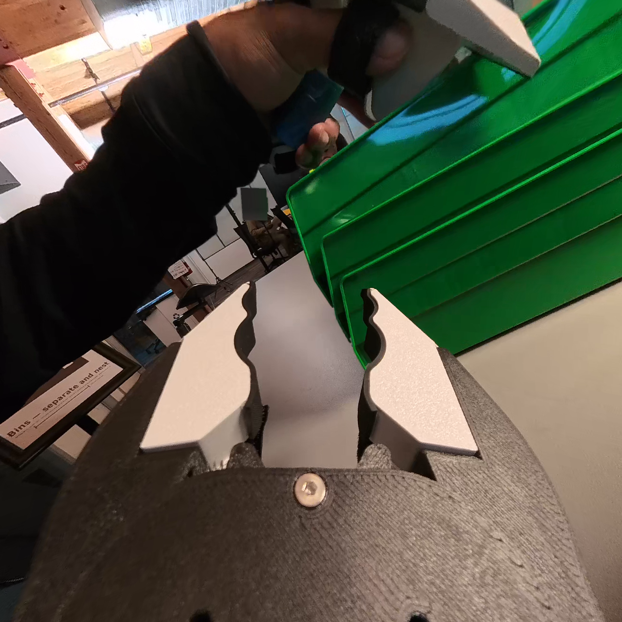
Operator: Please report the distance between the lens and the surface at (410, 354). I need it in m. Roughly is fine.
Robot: 0.09 meters
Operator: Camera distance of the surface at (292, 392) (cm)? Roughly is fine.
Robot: 27 centimeters
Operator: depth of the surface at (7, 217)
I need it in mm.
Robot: 3037 millimeters
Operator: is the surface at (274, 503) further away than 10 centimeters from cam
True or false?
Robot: false
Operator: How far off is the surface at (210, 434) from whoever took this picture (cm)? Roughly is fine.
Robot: 6 centimeters
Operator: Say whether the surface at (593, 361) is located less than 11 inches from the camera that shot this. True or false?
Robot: true
